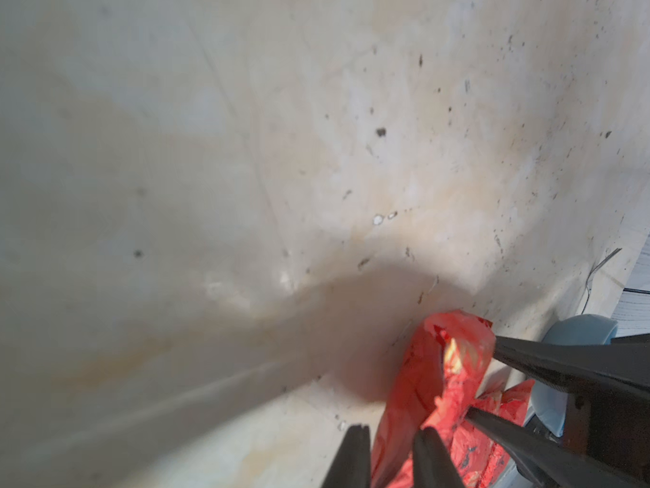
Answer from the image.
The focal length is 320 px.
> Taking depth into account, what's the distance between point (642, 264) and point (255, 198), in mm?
747 millimeters
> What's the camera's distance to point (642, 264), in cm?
50.4 centimeters
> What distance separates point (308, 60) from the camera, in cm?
7.0 centimeters
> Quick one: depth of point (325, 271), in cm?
9.3 centimeters
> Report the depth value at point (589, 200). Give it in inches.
8.4 inches
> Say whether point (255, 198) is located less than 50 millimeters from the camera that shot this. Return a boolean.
false
